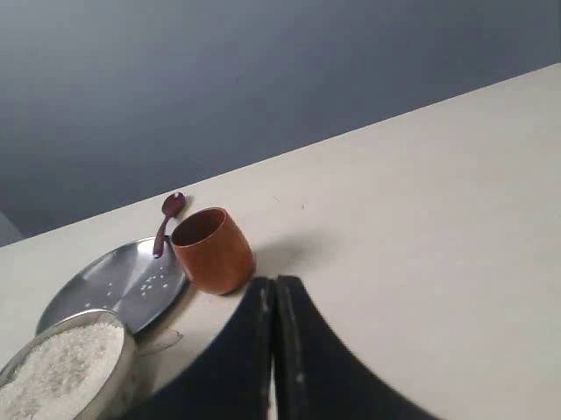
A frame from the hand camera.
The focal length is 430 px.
Question: Splitting the image down the middle, would the right piece hold more or less of the plate seen at x=129, y=283 than the left piece?
Answer: less

Question: The plate seen at x=129, y=283 gets reached by a sideways scan starting at the image centre if the scan goes which way, right or left?
Answer: left

